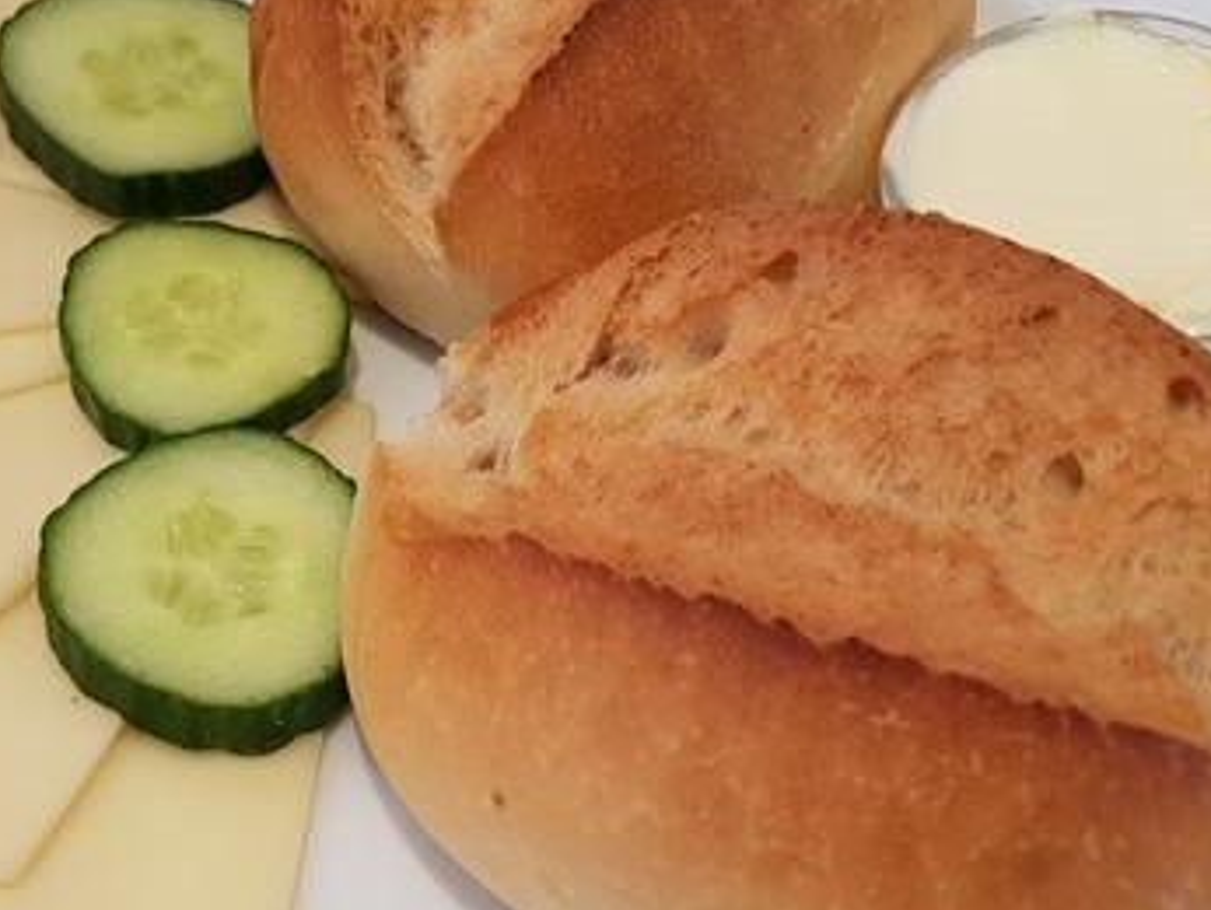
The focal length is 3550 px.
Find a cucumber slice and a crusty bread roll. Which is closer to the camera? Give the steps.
Cucumber slice: at (204, 589), depth ≈ 41.0 cm
Crusty bread roll: at (883, 649), depth ≈ 36.0 cm
Comparison: 36.0 < 41.0
Closer to the camera: crusty bread roll
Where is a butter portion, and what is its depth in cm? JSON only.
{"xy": [1121, 166], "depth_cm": 44.4}
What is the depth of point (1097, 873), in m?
0.357
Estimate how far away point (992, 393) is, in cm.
37.3
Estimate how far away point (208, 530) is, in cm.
41.6
